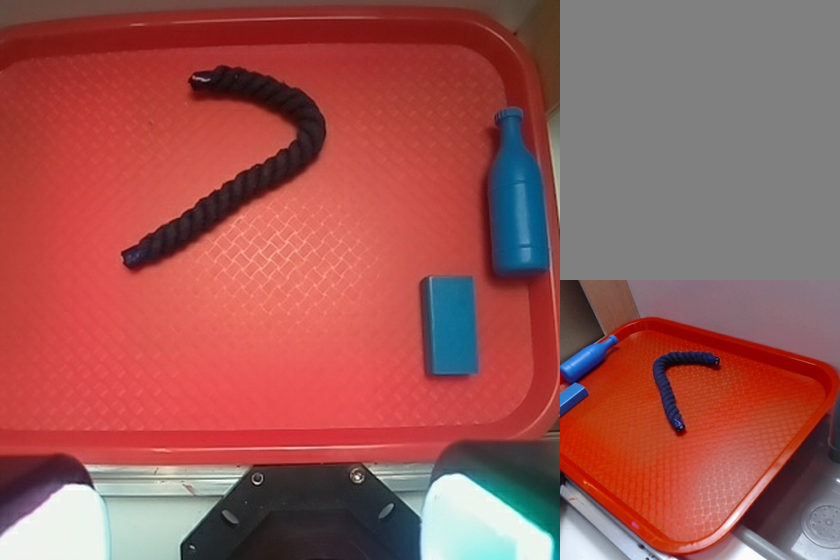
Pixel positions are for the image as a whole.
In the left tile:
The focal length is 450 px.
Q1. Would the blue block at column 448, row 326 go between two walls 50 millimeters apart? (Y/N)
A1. Y

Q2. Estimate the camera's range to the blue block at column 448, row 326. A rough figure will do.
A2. 29 centimeters

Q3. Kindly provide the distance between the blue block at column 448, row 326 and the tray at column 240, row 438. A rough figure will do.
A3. 15 centimeters

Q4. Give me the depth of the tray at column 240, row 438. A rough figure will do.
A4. 28 centimeters

